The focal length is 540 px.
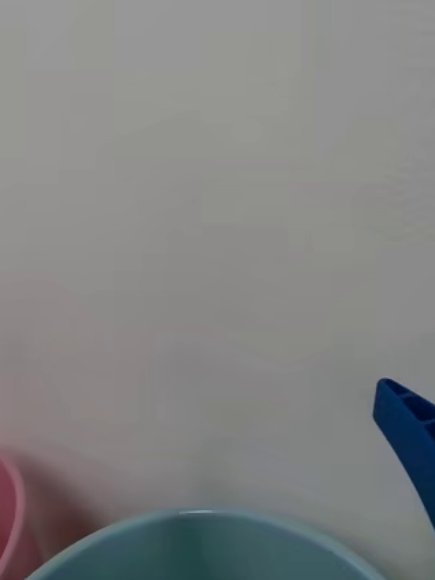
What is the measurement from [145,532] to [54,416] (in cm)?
8.4

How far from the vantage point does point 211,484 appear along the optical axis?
26.4 cm

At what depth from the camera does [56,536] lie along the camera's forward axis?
0.333 meters

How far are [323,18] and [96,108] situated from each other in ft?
0.290

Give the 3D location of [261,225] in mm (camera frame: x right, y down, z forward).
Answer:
(16, -24, 195)

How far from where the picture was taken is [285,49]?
6.51 inches

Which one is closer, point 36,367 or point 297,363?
point 297,363

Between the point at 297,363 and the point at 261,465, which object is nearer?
the point at 297,363

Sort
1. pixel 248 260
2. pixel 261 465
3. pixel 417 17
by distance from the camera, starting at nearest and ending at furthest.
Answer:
pixel 417 17, pixel 248 260, pixel 261 465

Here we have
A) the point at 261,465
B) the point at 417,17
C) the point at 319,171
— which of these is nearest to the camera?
the point at 417,17

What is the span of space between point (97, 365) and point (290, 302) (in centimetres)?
10.5

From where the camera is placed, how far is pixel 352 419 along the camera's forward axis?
21.8 centimetres

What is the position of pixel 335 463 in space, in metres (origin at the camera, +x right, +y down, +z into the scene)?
(0.048, 0.071, 0.231)

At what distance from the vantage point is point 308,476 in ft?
0.787

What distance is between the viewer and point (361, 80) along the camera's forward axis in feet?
0.532

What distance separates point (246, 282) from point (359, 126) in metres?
0.071

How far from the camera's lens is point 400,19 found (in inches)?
5.96

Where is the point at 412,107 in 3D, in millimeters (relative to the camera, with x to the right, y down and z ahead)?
(58, -55, 161)

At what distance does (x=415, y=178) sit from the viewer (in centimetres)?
17.0

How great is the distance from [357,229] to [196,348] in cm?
8.6

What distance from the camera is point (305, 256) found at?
19.5 cm

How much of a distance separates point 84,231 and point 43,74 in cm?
6.6

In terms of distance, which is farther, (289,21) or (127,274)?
(127,274)
